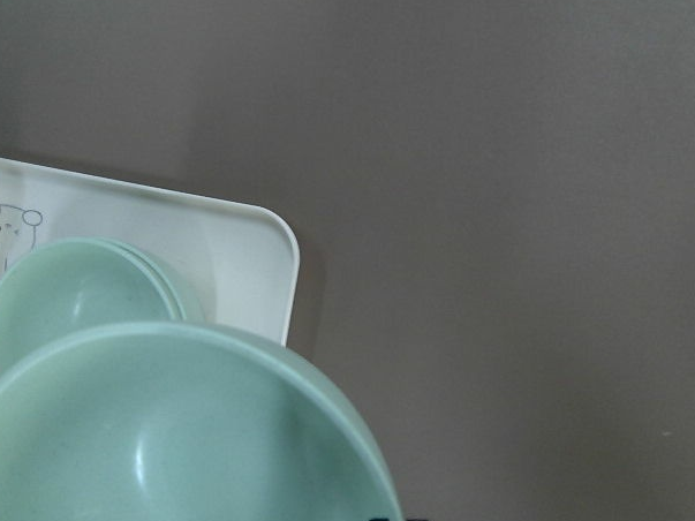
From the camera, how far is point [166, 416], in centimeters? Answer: 20.7
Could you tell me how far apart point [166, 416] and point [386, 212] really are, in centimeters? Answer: 18.9
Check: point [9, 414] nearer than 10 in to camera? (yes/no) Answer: Yes.
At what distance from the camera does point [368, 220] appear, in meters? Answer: 0.345
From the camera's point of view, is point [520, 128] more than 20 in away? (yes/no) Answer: No.
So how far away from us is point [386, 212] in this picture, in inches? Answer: 13.5
